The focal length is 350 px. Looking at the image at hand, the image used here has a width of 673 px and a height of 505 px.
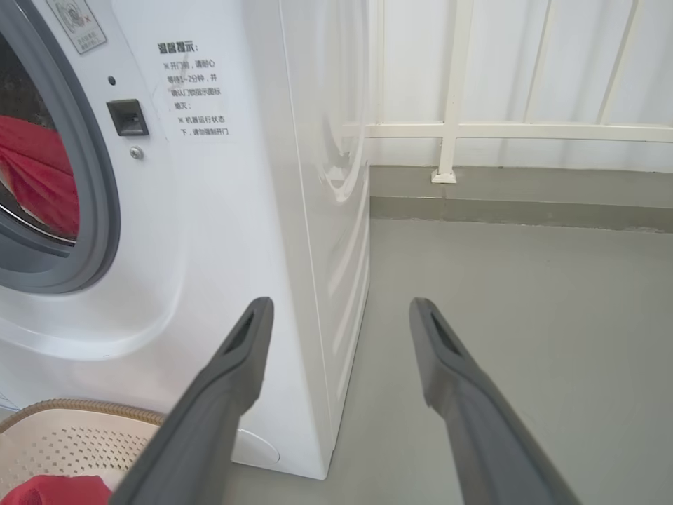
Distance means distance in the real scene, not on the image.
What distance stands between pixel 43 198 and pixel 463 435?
0.43m

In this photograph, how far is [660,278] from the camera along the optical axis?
2.608ft

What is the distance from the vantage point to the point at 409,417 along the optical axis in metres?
0.54

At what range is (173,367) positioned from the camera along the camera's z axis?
34.8cm

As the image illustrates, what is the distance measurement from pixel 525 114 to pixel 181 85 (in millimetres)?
1142

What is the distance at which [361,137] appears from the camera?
1.830 feet

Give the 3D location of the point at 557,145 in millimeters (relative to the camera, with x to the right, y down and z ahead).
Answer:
(724, -350, 1157)

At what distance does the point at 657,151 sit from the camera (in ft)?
3.59

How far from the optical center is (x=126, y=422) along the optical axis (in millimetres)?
416

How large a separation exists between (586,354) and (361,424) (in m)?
0.45

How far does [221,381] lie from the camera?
0.07m

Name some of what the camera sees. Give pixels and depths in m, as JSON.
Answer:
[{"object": "white railing", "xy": [457, 130], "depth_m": 1.088}]

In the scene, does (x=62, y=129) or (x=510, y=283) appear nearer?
(x=62, y=129)

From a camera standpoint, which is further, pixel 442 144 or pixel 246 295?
pixel 442 144

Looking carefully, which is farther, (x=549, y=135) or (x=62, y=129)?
(x=549, y=135)

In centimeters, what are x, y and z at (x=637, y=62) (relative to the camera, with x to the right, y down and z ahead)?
(82.8, -52.5, 96.1)

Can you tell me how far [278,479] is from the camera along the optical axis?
0.46m

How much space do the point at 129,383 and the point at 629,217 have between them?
122.6cm
